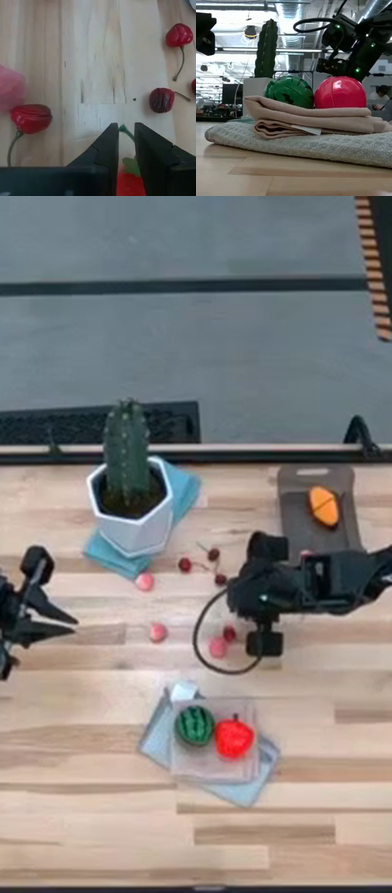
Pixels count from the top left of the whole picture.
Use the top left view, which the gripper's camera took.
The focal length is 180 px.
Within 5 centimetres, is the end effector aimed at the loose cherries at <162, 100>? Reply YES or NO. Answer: YES.
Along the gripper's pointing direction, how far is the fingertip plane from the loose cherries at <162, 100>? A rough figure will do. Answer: 4 centimetres.
